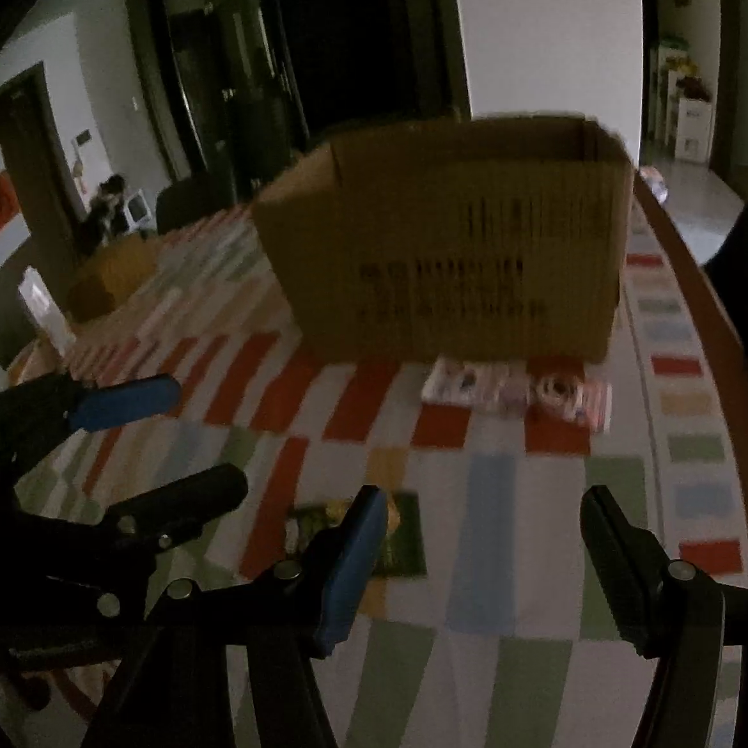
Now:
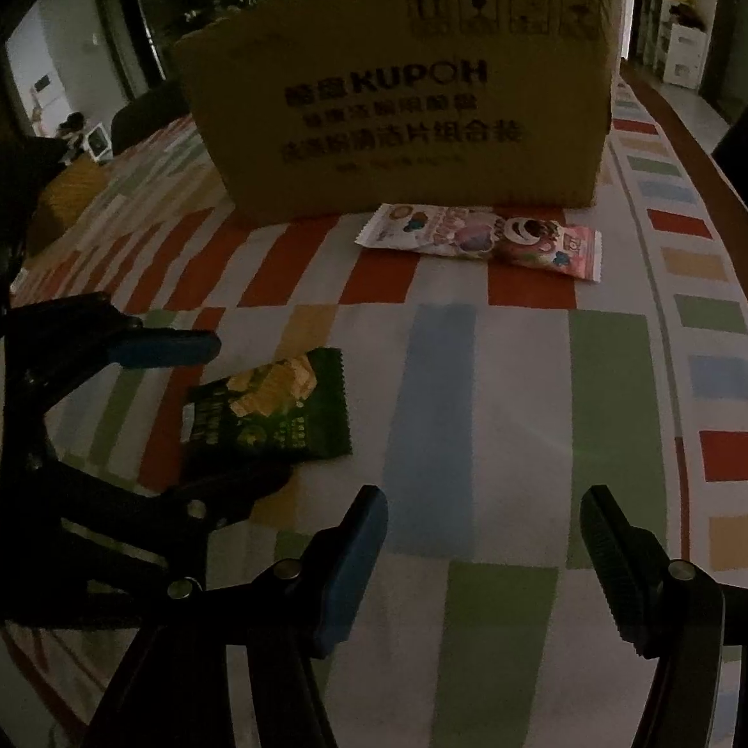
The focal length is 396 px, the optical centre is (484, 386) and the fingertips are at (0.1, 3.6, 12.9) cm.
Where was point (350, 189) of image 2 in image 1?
[409, 342]
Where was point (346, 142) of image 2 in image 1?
[409, 312]
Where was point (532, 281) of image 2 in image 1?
[558, 432]
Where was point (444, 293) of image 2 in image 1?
[491, 443]
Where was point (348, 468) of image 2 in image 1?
[425, 581]
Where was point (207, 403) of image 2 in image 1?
[308, 522]
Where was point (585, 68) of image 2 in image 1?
[598, 258]
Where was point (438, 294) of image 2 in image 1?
[487, 445]
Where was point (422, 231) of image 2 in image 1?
[473, 390]
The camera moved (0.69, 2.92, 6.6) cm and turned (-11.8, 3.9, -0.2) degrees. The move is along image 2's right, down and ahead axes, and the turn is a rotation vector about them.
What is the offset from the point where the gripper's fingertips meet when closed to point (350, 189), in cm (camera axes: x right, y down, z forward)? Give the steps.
Match in image 1: (409, 342)
Lens distortion: too large to triangulate
Estimated depth ~ 20.3 cm
Right of the camera ~ -7.9 cm
Down from the camera ~ -11.6 cm
From the fingertips = (right, down, depth) - fingertips = (-7.9, -11.6, 20.3) - (0.1, 3.6, 12.9) = (-8.0, -15.2, 7.4) cm
Would the fingertips close on that exact spot? no
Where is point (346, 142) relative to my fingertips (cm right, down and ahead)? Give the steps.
Match in image 1: (409, 312)
Lens distortion: too large to triangulate
Estimated depth ~ 17.3 cm
Right of the camera ~ -7.3 cm
Down from the camera ~ -13.0 cm
From the fingertips = (right, down, depth) - fingertips = (-7.3, -13.0, 17.3) - (0.1, 3.6, 12.9) = (-7.4, -16.6, 4.4) cm
Would the fingertips close on that exact spot? no
